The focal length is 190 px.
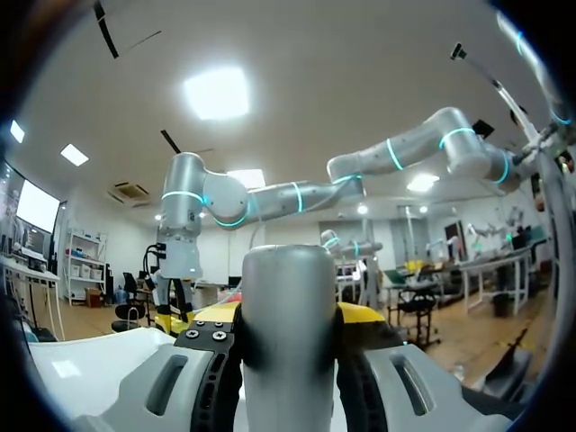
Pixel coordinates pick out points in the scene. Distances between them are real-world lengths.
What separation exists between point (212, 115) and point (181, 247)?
1.962m

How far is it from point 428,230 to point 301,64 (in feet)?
16.418

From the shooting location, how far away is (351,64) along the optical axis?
1.252m

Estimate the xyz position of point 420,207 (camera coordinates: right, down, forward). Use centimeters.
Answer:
(356.7, -43.1, 443.7)

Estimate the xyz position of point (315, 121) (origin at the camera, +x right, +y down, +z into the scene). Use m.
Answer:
(0.276, -1.226, 2.052)

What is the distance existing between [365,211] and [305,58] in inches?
166.61

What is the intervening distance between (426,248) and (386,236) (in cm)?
140.0

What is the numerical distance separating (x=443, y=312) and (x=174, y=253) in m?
3.590

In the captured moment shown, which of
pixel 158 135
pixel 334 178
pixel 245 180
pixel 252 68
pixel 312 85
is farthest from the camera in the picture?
pixel 245 180

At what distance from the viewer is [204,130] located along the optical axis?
199.9 centimetres

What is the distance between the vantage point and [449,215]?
13.259 ft

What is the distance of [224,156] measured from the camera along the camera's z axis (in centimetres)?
256.6

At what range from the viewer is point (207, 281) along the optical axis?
4.448 meters

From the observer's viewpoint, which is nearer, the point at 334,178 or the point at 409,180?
the point at 334,178

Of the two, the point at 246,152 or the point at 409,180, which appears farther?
the point at 409,180

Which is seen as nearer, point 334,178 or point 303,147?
point 334,178

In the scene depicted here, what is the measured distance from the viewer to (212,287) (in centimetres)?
436.4

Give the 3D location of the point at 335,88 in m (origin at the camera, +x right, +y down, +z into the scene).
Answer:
(0.439, -1.381, 1.571)

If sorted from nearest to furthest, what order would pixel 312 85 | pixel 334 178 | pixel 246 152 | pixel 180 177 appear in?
pixel 180 177 → pixel 334 178 → pixel 312 85 → pixel 246 152

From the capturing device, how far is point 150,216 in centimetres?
430.7

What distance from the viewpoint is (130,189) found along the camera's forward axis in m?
2.917

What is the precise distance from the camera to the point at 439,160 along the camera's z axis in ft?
8.568

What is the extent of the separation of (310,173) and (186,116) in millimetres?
2177
